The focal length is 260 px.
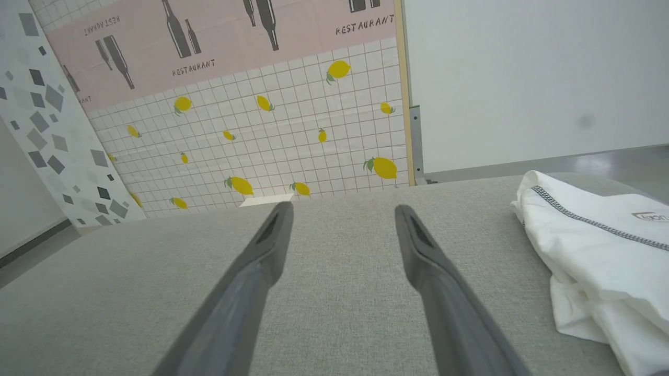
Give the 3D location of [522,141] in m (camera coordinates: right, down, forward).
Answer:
(0.748, -0.178, 1.005)

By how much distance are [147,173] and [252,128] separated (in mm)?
575

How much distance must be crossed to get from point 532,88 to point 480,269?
991mm

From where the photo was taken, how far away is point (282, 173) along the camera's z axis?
102.6 cm

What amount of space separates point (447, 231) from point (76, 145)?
1.563 metres

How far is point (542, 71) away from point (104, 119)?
1708 mm

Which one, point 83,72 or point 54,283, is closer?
point 54,283

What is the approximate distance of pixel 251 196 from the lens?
1.100 metres

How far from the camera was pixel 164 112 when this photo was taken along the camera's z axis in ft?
3.233

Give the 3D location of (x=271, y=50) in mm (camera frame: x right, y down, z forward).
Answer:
(-202, -443, 829)

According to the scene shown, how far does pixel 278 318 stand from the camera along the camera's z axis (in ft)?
0.796

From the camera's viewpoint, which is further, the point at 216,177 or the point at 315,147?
the point at 216,177

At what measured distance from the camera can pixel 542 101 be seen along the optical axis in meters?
0.930

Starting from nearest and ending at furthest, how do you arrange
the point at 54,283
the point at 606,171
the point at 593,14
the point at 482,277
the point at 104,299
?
the point at 482,277 → the point at 104,299 → the point at 54,283 → the point at 593,14 → the point at 606,171

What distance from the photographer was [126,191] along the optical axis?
1.202 m

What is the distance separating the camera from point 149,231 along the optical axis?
1.634ft

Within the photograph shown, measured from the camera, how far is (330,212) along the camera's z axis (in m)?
0.416

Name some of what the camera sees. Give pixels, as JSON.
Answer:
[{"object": "garment", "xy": [590, 251]}]
